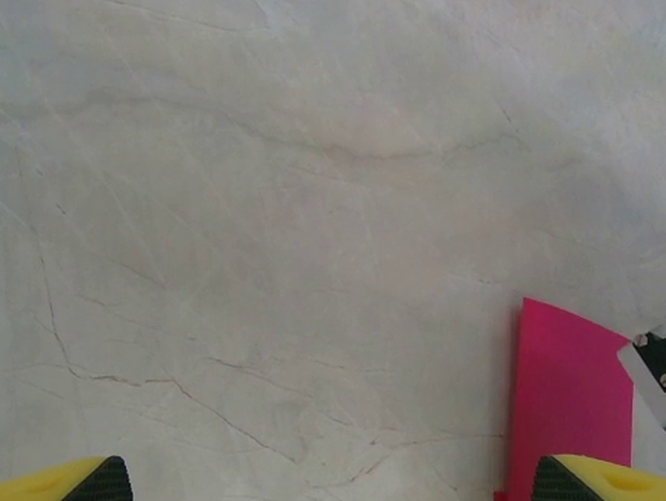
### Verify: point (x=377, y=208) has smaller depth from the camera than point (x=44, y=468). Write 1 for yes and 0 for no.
0

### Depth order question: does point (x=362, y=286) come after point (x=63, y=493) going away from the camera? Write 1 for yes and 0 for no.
1

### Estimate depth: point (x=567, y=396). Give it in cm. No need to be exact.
approximately 30 cm

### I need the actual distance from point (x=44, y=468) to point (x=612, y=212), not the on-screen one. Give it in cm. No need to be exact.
approximately 36 cm

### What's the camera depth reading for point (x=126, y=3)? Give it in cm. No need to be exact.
approximately 24 cm

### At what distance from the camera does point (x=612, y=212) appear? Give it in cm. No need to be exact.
approximately 37 cm

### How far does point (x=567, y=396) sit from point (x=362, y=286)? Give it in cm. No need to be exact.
approximately 14 cm

